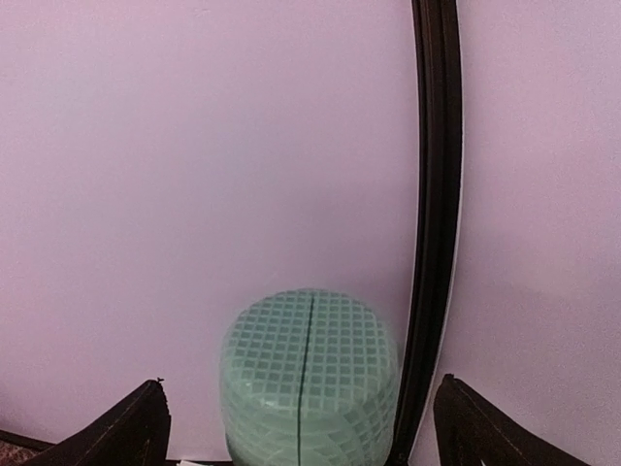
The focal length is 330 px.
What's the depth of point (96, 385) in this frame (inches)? 14.8 inches.
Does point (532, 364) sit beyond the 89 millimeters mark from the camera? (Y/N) Y.
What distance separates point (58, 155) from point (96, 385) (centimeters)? 31.8 centimeters.
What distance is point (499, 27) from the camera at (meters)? 0.170 meters.
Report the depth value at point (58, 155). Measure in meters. 0.260 meters.
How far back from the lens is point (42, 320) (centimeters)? 33.1 centimeters.
